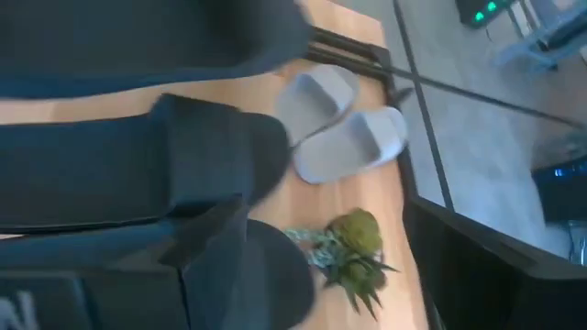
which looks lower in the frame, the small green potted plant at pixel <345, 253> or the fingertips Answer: the small green potted plant at pixel <345, 253>
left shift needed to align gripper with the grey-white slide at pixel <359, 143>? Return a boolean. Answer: false
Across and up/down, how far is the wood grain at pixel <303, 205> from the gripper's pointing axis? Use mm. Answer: 2 to the right, 175 down
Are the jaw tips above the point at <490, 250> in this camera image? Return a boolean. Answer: true
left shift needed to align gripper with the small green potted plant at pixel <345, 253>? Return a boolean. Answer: false
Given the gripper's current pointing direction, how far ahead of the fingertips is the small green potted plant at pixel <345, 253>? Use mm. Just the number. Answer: 231
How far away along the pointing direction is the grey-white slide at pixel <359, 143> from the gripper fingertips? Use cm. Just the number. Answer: 42.3
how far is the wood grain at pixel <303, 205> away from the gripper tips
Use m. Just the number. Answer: 0.376
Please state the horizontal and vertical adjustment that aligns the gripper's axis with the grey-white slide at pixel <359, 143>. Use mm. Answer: 105 to the right, 98 down
